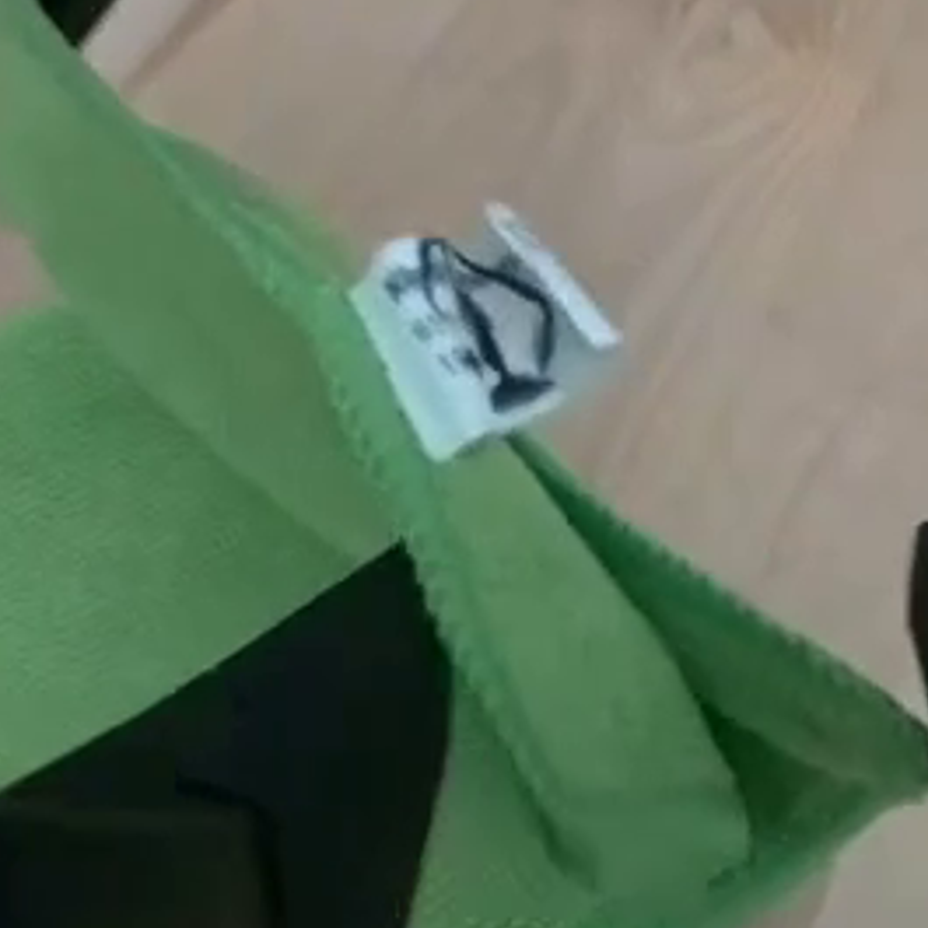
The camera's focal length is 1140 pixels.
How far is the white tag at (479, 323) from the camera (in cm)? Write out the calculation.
Physical size ≈ 2.0 cm
Edges: (385, 367), (573, 280)
Size in the image = √((573 - 385)² + (367 - 280)²) = 207 px
Distance = focal length × physical size / size in the image = 1140 × 2.0 / 207 = 11.0 cm
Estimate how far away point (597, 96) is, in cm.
25.7
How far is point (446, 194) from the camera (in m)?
0.24
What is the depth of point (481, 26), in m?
0.26
